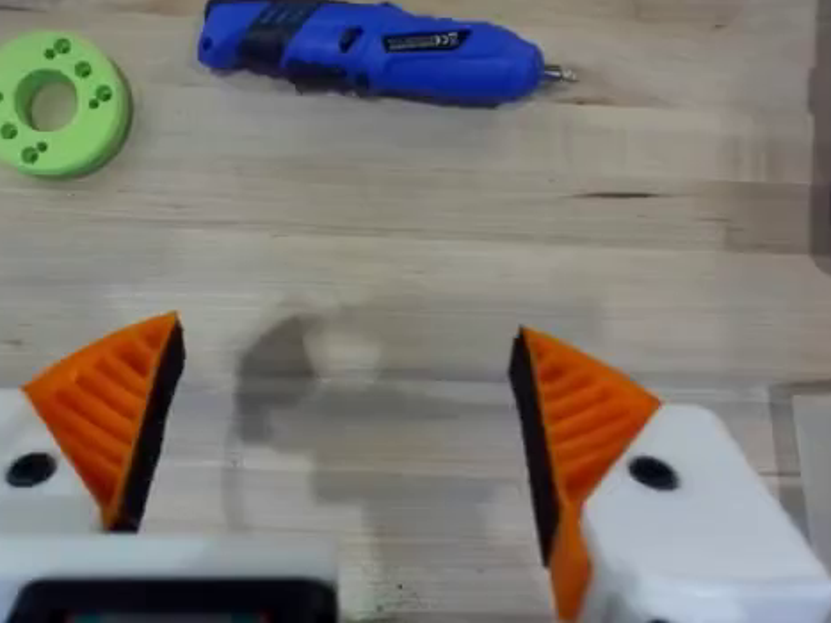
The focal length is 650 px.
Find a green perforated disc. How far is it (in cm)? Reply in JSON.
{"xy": [50, 56], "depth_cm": 39.6}
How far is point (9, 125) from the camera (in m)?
0.389
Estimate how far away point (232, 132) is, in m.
0.413
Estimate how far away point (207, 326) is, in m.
0.405
